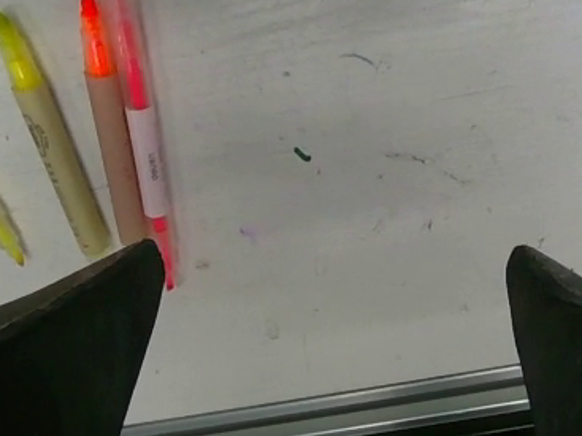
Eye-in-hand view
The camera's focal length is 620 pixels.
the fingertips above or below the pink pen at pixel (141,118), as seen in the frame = below
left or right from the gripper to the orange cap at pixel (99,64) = left
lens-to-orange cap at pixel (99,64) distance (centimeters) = 20.4
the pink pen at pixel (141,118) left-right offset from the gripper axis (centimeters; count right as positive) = -7.0
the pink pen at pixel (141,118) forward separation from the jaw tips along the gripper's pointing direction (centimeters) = 7.6
